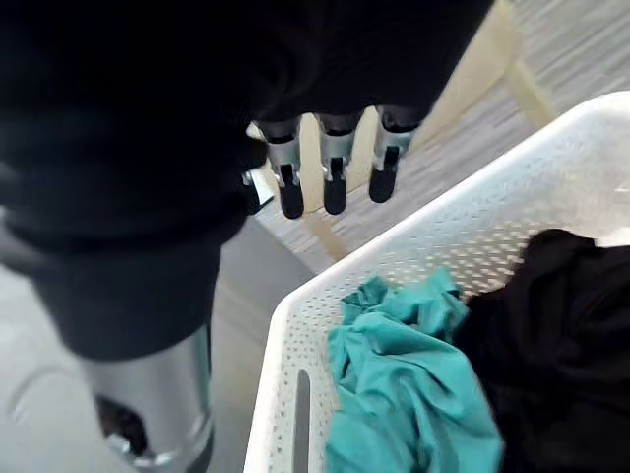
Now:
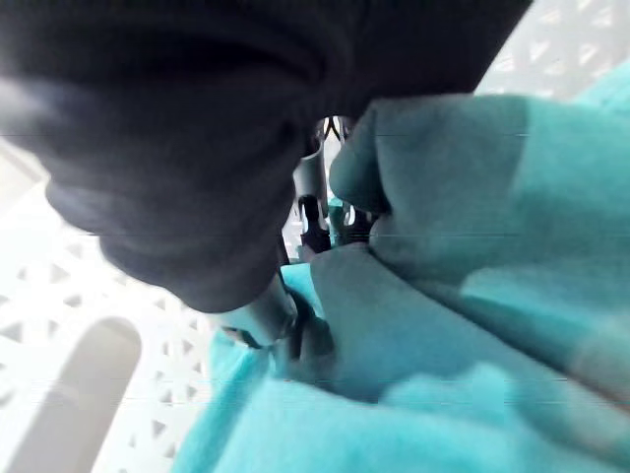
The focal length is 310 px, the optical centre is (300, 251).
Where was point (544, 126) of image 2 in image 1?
[404, 305]
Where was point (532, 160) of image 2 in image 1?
[404, 313]
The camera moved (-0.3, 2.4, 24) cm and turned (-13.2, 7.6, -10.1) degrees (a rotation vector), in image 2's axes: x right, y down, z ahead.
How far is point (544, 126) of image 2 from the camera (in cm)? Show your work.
Same point in image 1: (404, 305)
Lens distortion: small
Without the rotation = (404, 305) rotated by (13.2, -7.6, 10.1) degrees = (354, 246)
Shift in x = 354 − 544 = -190 px
Pixels from centre = 354 − 300 = 54 px
Depth = (focal length × move right − pixels from centre × move ahead) / shift = (310 × (-0.3) − 54 × 24) / (-190) = (-93 − 1296) / (-190) = -1389 / (-190) = 7.3 cm
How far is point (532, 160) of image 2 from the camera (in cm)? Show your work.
Same point in image 1: (404, 313)
Lens distortion: small
Without the rotation = (404, 313) rotated by (13.2, -7.6, 10.1) degrees = (353, 253)
Shift in x = 353 − 532 = -179 px
Pixels from centre = 353 − 300 = 53 px
Depth = (focal length × move right − pixels from centre × move ahead) / shift = (310 × (-0.3) − 53 × 24) / (-179) = (-93 − 1272) / (-179) = -1365 / (-179) = 7.6 cm
